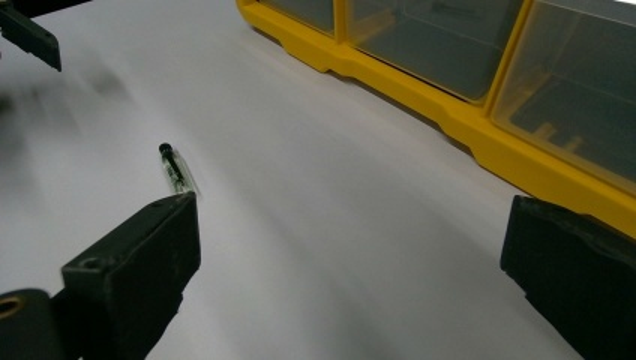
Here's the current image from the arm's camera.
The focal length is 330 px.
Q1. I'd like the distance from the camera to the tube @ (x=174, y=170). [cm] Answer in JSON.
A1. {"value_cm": 20.5}

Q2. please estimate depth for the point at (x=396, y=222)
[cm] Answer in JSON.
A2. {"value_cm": 17.3}

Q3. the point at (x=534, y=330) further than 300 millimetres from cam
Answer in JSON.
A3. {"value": false}

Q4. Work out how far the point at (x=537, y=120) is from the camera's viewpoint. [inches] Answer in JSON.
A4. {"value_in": 6.2}

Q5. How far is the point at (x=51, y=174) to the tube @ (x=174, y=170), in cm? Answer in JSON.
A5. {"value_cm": 9.8}

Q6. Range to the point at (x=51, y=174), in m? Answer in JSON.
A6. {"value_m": 0.226}

